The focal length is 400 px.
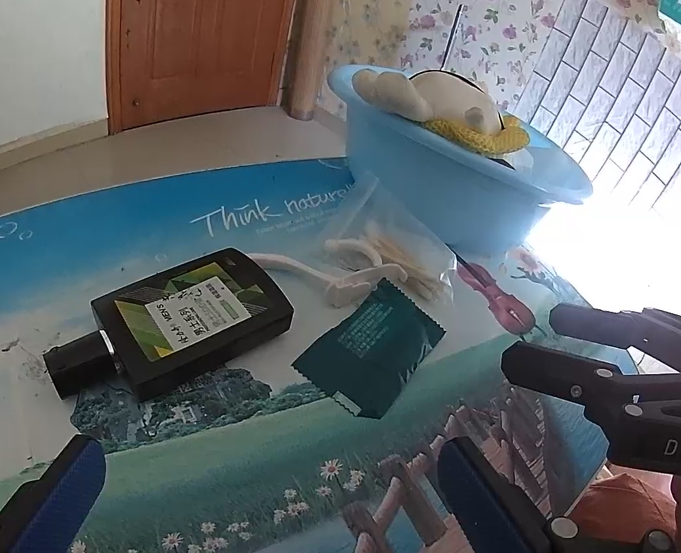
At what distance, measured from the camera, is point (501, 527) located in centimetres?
6.9

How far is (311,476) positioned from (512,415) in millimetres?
128

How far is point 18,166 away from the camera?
1.133 meters

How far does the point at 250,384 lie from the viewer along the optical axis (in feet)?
0.601

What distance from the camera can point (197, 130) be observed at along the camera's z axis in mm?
1563

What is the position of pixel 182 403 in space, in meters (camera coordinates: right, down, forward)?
(-0.071, 0.057, 0.165)

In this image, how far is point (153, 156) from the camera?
1.347 metres

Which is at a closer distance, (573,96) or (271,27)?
(573,96)

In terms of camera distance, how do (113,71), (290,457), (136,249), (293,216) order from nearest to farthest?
1. (290,457)
2. (136,249)
3. (293,216)
4. (113,71)

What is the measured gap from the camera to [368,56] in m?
1.595

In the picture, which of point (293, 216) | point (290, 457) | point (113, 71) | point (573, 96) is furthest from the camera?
point (113, 71)

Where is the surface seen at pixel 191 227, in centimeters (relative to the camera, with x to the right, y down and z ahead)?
(-10.1, -3.6, 26.3)

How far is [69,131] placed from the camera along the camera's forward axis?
1.237 meters

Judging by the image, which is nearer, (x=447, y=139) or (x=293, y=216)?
(x=447, y=139)

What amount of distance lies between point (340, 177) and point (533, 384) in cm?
27.0

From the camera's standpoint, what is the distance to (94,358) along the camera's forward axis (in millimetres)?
146

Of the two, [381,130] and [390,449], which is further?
[381,130]

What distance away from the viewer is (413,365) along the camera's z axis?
0.701ft

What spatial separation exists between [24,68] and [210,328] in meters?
1.502

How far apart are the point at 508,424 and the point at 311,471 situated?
0.121 metres

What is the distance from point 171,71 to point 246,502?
5.705 feet

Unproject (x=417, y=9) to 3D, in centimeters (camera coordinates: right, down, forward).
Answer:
(35.4, -106.6, 133.7)

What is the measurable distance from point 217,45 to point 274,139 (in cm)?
51.0
